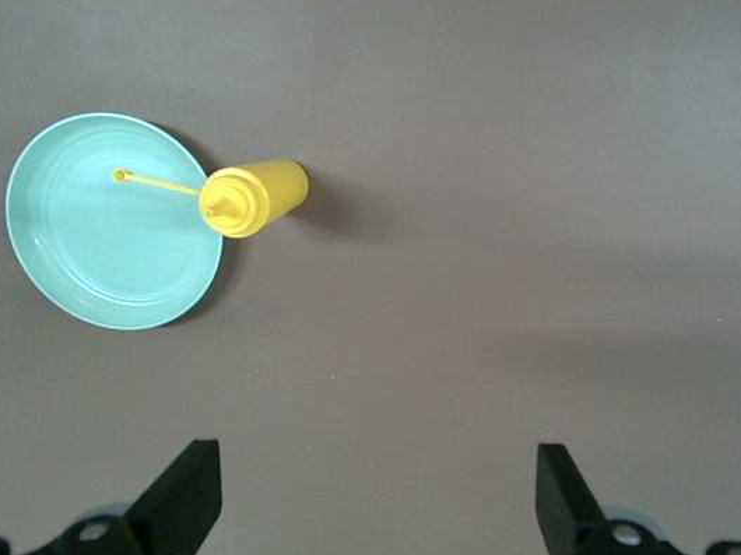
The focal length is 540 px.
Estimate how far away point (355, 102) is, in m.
0.48
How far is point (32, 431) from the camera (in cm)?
55.8
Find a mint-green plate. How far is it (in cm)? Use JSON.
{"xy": [122, 255], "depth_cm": 50.8}
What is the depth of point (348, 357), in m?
0.53
